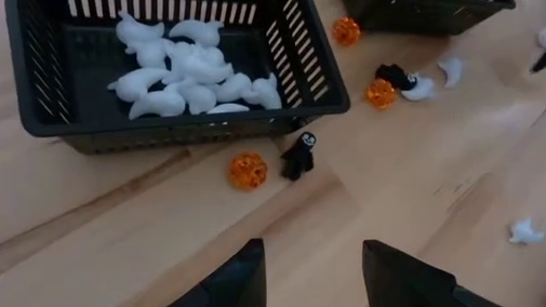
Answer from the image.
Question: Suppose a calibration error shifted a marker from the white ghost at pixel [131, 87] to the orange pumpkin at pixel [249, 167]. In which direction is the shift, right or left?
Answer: Right

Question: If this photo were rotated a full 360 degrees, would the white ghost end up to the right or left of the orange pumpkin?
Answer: Left

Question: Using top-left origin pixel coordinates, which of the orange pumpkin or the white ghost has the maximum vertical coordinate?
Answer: The orange pumpkin

